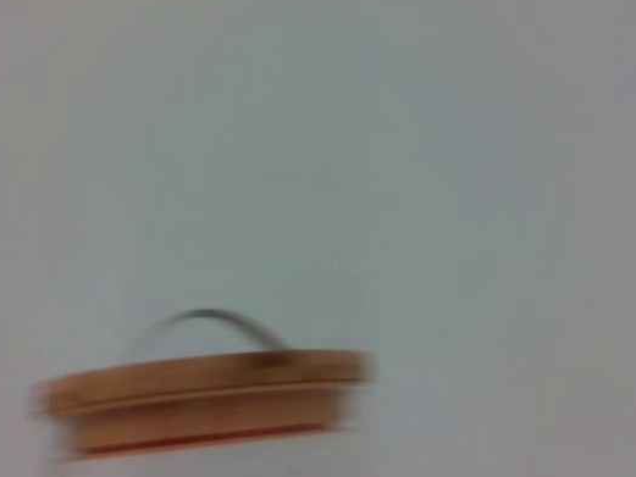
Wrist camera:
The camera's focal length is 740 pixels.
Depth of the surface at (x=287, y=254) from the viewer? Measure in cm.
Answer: 41.2 centimeters
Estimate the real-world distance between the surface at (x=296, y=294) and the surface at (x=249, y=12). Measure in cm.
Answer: 17.1 centimeters
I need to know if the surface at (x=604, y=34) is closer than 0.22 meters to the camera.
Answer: no
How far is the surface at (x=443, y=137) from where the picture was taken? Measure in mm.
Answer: 404 millimeters
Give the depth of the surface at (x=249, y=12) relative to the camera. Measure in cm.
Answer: 44.0 centimeters
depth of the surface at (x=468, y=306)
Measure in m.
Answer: 0.390 meters
